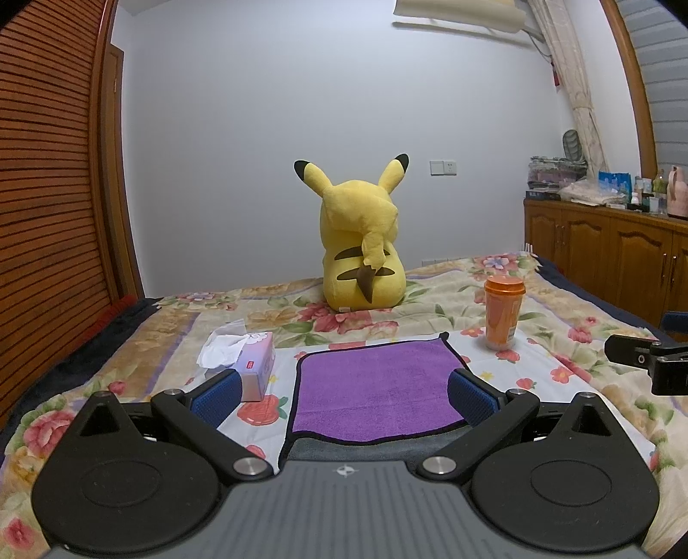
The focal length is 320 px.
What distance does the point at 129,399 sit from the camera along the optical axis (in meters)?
0.477

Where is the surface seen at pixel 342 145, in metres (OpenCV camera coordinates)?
(-0.025, -0.867, 1.687)

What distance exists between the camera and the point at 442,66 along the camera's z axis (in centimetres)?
154.9

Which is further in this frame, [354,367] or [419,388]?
[354,367]

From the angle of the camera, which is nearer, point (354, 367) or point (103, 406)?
point (103, 406)

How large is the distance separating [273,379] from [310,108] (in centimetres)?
162.1

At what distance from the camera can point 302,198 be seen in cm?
175.8

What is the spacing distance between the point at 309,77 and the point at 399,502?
78.51 inches

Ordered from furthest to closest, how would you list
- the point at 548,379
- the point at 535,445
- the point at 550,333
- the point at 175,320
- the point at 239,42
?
the point at 239,42 → the point at 175,320 → the point at 550,333 → the point at 548,379 → the point at 535,445

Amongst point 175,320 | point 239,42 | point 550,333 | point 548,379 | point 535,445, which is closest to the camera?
point 535,445

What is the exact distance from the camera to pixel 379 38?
4.826ft

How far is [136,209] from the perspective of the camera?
165.7 cm

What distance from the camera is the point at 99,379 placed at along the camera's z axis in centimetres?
50.1

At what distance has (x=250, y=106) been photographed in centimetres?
155.5

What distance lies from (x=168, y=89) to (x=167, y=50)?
1.024 feet

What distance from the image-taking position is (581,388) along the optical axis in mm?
403

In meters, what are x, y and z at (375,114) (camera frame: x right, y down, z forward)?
(0.162, -1.064, 1.639)

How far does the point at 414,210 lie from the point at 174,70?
1.789 m

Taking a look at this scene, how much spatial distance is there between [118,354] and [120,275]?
361 mm

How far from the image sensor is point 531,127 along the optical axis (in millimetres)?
1677

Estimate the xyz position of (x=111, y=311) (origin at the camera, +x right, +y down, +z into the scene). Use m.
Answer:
(-0.705, 0.043, 0.764)

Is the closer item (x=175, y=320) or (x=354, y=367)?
(x=354, y=367)

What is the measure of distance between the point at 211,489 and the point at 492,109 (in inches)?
88.46
